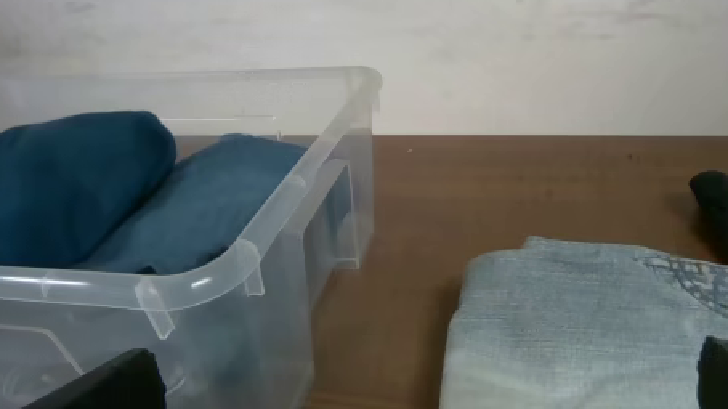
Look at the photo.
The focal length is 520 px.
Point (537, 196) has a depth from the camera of 485mm.
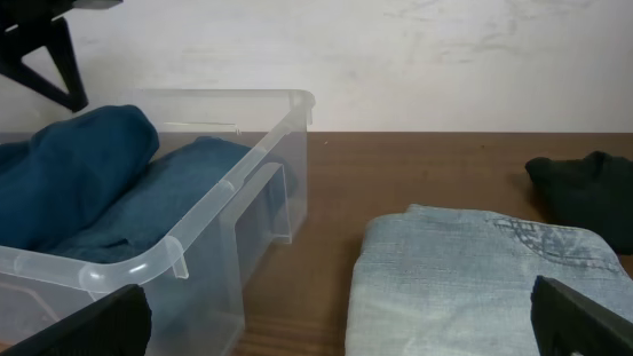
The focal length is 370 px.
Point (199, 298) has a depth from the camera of 234mm.
